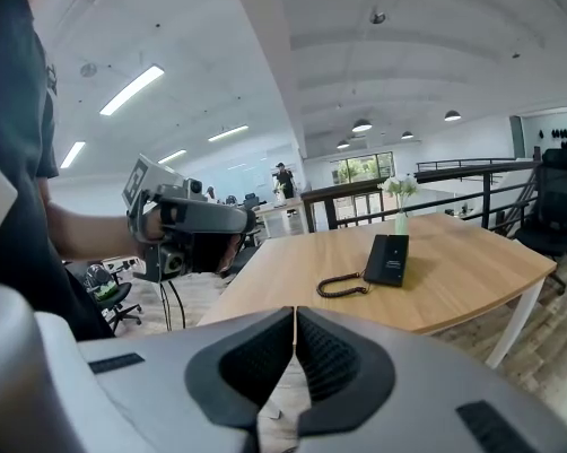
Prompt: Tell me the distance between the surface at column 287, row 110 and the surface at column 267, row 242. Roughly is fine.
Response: 215 centimetres

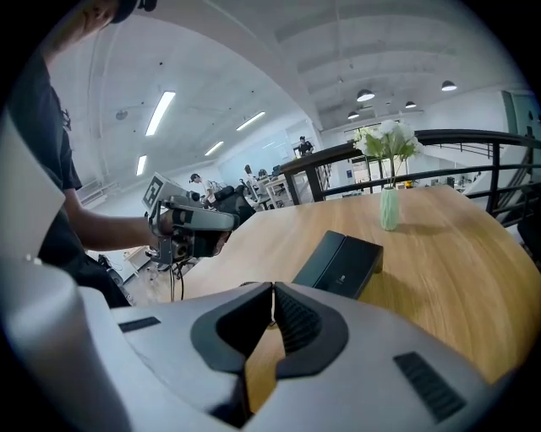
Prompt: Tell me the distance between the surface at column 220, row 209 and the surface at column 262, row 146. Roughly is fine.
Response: 395 centimetres

